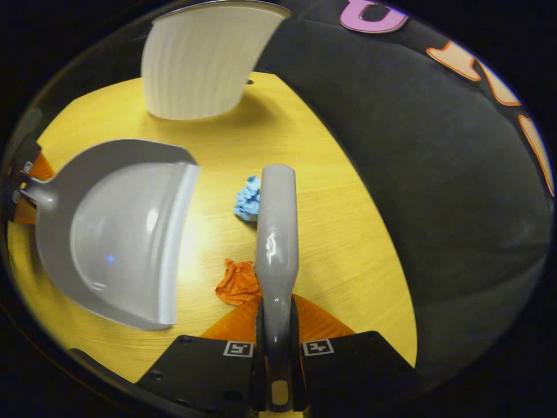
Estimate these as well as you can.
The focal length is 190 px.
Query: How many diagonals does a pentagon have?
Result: Five diagonals
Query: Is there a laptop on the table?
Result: No, there is no laptop on the table.
Query: Measure the blue scrap at <248, 198> to the orange scrap at <238, 283>, straight line.
Result: 10.8 centimeters.
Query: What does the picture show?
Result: It shows a wide-angle view of a gripper holding a grey handle over a wooden table with a dustpan, a pale bin and two crumpled scraps.
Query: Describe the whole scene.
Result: A yellowish wooden table holds a grey dustpan, a pale ribbed bin, and crumpled blue and orange scraps. A grey handle is held by the gripper at the bottom of the view. Beyond the table is a dark surface with some colourful letter-like shapes.
